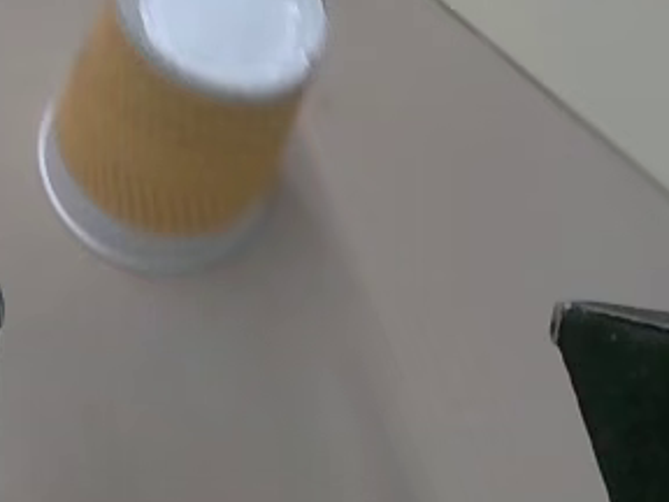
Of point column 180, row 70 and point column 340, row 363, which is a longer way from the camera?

point column 340, row 363

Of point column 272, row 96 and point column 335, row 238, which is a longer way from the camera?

point column 335, row 238

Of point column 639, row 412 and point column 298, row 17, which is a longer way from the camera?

point column 298, row 17

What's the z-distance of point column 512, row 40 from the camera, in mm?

367 mm

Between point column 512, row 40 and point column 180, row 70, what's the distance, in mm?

194 mm

